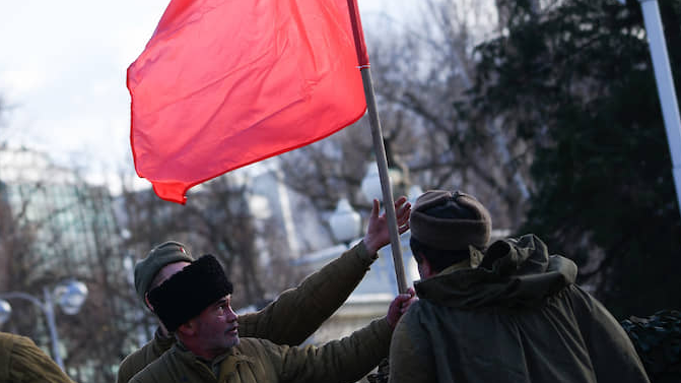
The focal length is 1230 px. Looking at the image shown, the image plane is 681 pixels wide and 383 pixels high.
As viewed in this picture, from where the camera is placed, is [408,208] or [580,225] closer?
[408,208]

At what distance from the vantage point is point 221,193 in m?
41.5

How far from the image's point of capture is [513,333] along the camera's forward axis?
3.66 metres

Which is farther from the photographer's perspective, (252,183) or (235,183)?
(252,183)

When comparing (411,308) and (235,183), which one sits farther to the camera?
(235,183)

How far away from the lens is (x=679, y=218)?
14756mm

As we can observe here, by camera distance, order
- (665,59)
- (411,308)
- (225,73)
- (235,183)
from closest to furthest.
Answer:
1. (411,308)
2. (225,73)
3. (665,59)
4. (235,183)

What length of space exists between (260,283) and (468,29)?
13.3m

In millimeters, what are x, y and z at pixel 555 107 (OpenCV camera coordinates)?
(3074, -1206, 17669)

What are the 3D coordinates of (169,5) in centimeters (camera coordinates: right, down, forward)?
(-86, -93, 613)

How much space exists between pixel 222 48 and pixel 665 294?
9.97 m

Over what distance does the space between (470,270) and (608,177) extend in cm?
1119

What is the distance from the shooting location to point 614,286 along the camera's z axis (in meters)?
15.3

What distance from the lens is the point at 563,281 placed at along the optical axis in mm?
3671

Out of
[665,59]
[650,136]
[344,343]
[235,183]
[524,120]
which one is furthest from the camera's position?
[235,183]

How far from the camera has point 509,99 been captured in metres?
17.5

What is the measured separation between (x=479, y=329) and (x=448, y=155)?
3391 cm

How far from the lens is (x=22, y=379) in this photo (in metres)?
4.71

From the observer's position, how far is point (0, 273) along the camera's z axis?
42.2 m

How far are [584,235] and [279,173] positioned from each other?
31.0 metres

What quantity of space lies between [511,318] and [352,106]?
2.23 m

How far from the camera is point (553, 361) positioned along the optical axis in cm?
366

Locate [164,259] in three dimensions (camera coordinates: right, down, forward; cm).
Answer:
(-72, 28, 501)
